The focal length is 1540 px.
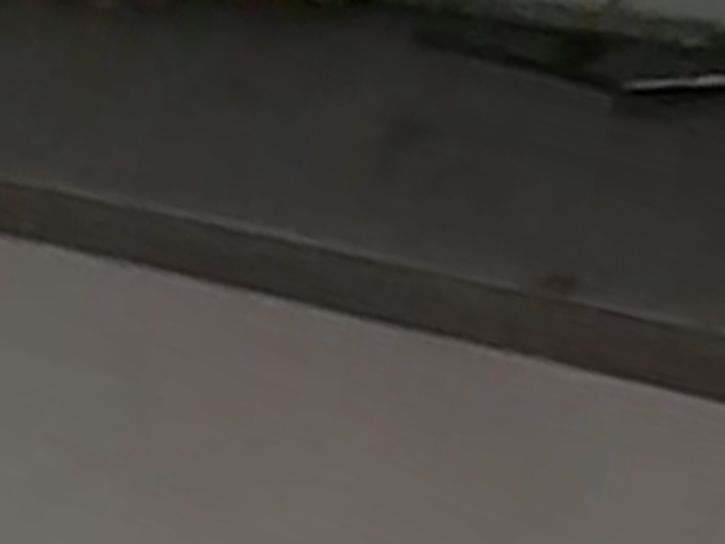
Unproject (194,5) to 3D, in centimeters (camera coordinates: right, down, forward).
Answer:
(-4.0, -6.3, 36.6)

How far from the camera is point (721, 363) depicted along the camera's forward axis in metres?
0.26

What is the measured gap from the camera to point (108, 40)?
0.36 m

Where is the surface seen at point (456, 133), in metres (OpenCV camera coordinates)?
(0.019, -0.028, 0.316)

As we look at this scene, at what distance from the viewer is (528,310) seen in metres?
0.27

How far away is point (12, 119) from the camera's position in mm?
327

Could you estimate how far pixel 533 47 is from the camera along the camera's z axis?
1.120ft

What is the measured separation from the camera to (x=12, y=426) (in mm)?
702

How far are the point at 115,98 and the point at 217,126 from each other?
2.9 cm

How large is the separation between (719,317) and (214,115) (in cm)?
12.0

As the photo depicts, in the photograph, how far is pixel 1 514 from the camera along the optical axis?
2.316 feet

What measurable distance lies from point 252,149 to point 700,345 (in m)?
0.10

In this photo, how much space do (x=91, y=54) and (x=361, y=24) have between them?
2.45 inches

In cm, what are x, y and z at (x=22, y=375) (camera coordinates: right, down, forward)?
(-15.6, 4.7, 69.8)

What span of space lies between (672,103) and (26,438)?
1.508 ft

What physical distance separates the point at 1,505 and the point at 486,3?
440 millimetres

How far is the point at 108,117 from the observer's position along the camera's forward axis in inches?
12.92

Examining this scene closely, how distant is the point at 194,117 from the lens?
1.070 feet
